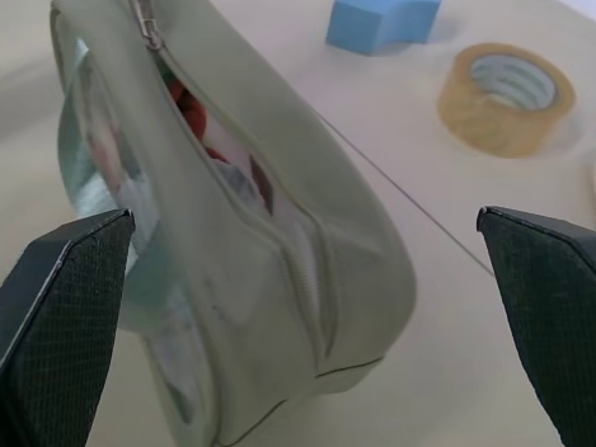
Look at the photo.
<question>Which sits further from the lens, the surface at (447, 144) or the surface at (343, 248)? Answer in JSON.</question>
<answer>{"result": "surface at (447, 144)"}</answer>
<question>Which sits further from the lens, the surface at (153, 125) or the surface at (48, 318)? Answer in JSON.</question>
<answer>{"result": "surface at (153, 125)"}</answer>
<question>Which sits further from the lens, the surface at (388, 227) or the surface at (61, 295)? Answer in JSON.</question>
<answer>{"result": "surface at (388, 227)"}</answer>
<question>what depth is the surface at (170, 132) at
Use cm. Answer in JSON.</question>
<answer>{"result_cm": 19.0}</answer>
